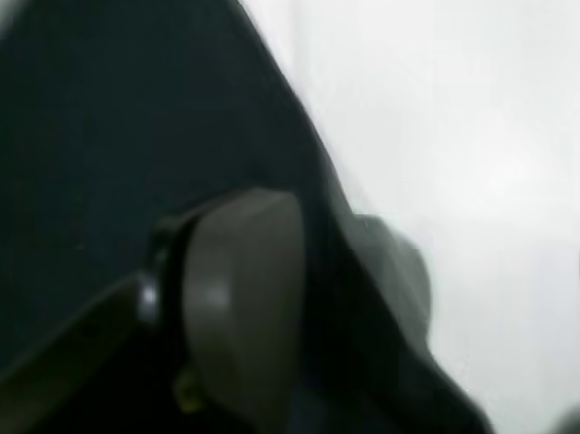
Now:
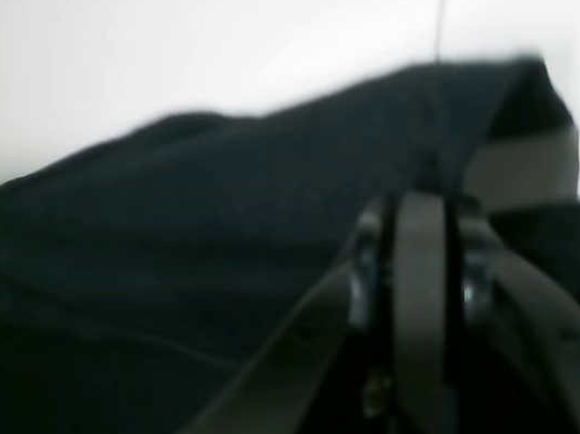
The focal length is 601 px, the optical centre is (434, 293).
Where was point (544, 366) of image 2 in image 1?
on the gripper
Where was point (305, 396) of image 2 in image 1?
on the gripper
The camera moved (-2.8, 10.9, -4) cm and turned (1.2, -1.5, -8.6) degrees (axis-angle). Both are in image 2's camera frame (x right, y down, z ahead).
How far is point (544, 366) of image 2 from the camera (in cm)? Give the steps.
Same point in image 1: it moves with the camera, so can't triangulate
Depth: about 8.0 cm
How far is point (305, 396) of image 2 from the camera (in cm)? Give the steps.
Same point in image 1: it moves with the camera, so can't triangulate
Depth: about 7.4 cm
